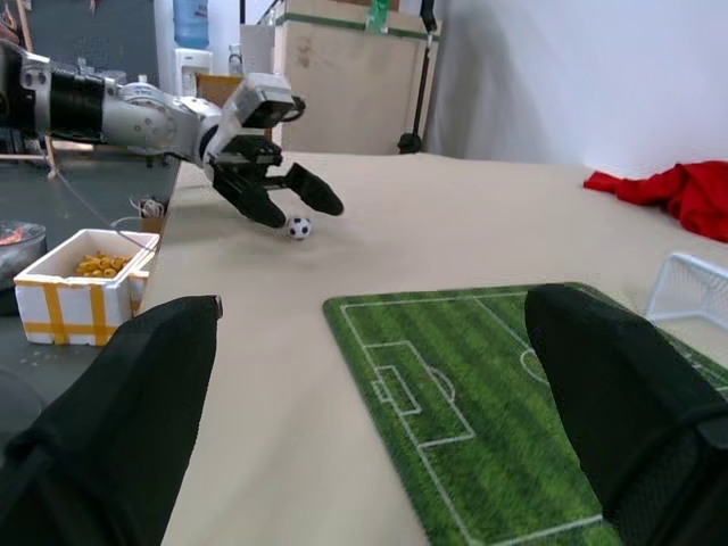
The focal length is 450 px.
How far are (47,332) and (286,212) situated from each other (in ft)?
4.341

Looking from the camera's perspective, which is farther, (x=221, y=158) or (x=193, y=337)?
(x=221, y=158)

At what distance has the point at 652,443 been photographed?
64mm

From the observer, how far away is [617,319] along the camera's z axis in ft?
0.249

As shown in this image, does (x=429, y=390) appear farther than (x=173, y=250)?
No

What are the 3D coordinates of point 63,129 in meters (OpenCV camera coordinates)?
(-0.248, -0.119, 0.374)

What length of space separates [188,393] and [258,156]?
365 millimetres

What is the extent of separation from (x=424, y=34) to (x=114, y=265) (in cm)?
126.2

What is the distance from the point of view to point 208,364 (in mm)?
92

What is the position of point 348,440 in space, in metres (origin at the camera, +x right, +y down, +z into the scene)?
(-0.004, 0.075, 0.198)

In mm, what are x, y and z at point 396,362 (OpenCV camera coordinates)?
(21, 51, 252)

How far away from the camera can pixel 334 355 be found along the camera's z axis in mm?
254

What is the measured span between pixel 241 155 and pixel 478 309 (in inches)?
9.83

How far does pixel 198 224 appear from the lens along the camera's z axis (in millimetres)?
418

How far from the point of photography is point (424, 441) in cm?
20.0

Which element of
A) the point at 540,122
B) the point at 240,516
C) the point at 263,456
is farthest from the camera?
the point at 540,122

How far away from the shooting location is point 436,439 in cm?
20.2

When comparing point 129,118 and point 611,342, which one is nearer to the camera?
point 611,342

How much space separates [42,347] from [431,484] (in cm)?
160.7

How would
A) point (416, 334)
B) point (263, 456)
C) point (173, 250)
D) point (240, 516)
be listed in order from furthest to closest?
point (173, 250)
point (416, 334)
point (263, 456)
point (240, 516)

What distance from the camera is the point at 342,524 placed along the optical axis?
0.529ft

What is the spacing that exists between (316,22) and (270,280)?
1.055m

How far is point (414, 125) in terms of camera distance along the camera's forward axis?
1335mm
